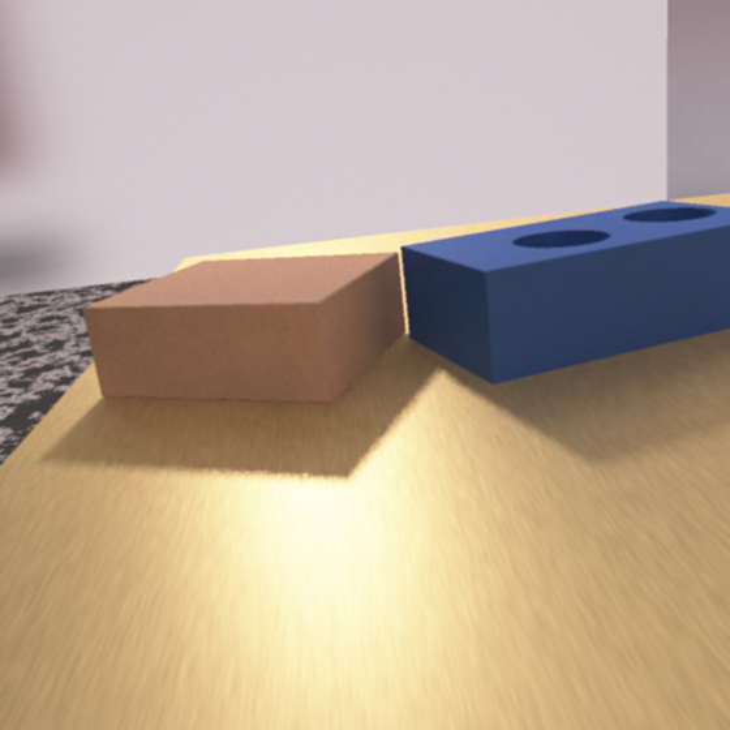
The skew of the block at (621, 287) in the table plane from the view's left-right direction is 20 deg.
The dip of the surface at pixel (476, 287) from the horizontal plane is 90 deg.
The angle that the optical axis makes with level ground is 18 deg.
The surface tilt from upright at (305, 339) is 0 deg.
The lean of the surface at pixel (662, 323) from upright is 0 deg.
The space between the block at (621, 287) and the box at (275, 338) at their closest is 0.2 in.
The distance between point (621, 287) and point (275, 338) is 6.2 in.
